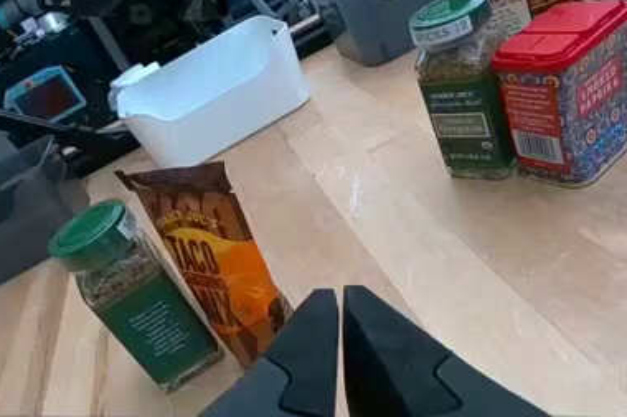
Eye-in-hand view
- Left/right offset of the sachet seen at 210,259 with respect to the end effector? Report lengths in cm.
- My estimate is 4.7 centimetres to the left.
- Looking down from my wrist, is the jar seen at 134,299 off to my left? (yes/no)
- Yes
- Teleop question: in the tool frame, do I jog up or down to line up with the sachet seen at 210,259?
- It's down.
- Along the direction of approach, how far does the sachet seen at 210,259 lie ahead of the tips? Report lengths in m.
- I'd say 0.137 metres.
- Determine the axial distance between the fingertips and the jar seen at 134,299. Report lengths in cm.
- The jar seen at 134,299: 14.6 centimetres.
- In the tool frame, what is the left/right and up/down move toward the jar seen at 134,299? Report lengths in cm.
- Move the gripper 8.9 centimetres to the left and 8.1 centimetres down.
